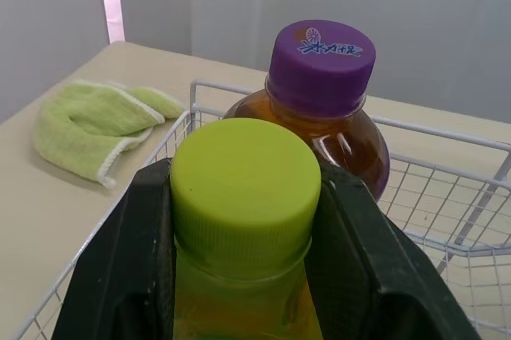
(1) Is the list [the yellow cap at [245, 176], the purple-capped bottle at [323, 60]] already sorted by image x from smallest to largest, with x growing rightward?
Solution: yes
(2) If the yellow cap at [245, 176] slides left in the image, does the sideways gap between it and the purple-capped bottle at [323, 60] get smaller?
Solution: no
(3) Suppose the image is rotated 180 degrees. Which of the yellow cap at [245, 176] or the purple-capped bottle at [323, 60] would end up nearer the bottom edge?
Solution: the purple-capped bottle
